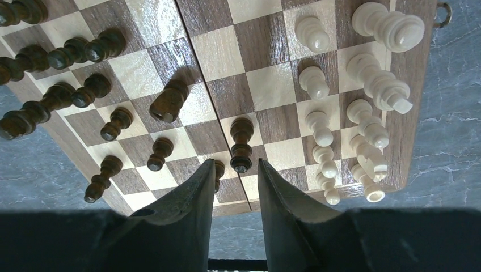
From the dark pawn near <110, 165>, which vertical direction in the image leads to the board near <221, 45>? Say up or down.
up
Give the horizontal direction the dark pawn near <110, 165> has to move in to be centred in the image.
right
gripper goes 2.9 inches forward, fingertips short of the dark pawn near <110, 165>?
no
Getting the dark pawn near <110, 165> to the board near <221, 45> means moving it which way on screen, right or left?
right
